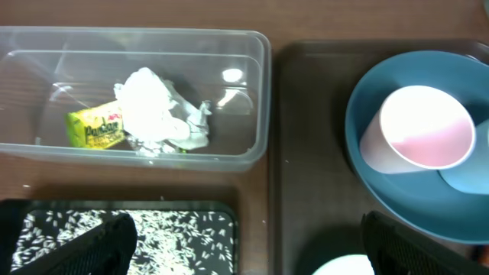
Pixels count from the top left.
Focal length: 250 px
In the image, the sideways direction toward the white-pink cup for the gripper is right.
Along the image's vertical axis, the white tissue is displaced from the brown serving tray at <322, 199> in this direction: up.
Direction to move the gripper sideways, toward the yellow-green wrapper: left.
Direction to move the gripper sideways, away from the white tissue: right.
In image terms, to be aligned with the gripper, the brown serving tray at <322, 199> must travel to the left.
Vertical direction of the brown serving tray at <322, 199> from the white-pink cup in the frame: down
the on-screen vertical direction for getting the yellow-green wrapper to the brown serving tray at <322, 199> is down
